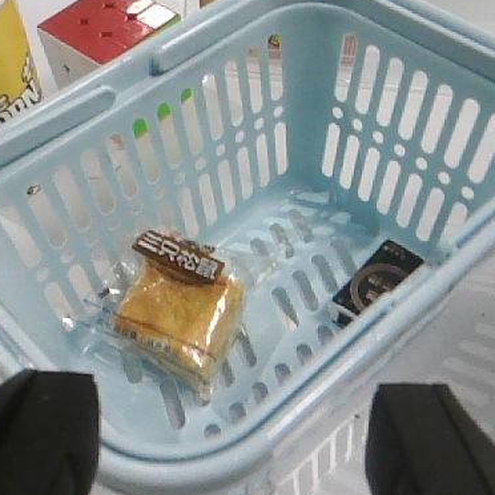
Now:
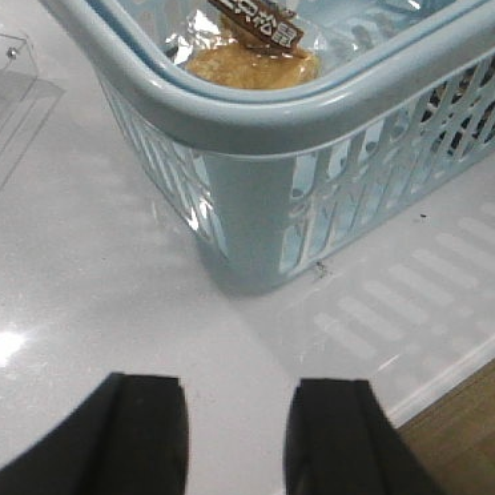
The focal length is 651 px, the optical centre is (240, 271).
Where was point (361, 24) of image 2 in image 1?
[277, 222]
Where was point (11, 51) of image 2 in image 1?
out of view
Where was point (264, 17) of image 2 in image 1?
[186, 256]
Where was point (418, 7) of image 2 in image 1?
[325, 201]
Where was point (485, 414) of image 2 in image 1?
out of view
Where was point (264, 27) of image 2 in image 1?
[187, 264]
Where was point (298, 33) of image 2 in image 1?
[220, 265]
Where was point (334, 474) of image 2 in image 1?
on the gripper
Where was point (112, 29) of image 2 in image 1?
hidden
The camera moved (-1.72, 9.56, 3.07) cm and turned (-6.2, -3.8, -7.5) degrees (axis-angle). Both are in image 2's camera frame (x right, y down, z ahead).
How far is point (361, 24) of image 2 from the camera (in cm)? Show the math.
In image 1: (277, 222)
Lens distortion: small
Corrected for the turn = (277, 222) rotated by (6.2, 3.8, 7.5) degrees = (332, 158)
Shift in y = 158 - 24 = 134 px
Pixels from centre = 158 - 271 = -113 px
Depth = (focal length * move down - pixels from centre * move ahead) / shift = (651 * 9.56 - (-113) * 3.07) / 134 = (6223.56 - (-346.91)) / 134 = 6570.47 / 134 = 49.0 cm
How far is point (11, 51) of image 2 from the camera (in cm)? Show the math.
In image 1: out of view, so can't triangulate
Depth ≈ 49.4 cm
